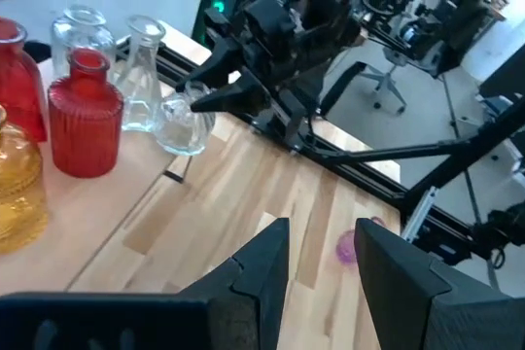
If the small vase seen at (17, 212) gets towed away from the middle of the image, which side goes first, right or left?
left
Would cropping away the right half of the photo leave the small vase seen at (17, 212) in it?
yes
